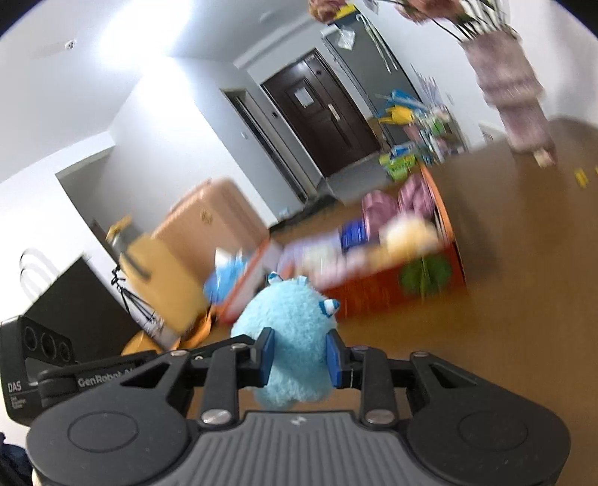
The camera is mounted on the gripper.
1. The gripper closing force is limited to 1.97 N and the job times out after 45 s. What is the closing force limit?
1.97 N
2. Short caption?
Gripper holding a fluffy blue toy over a table
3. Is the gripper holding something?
Yes, it is holding a fluffy light blue object.
4. Depth of point <253, 111> from the viewer?
3.62 m
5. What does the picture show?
A black robot gripper holds a fluffy light blue object above a brown table with an open box of items, a vase of flowers and a dark door in the background.
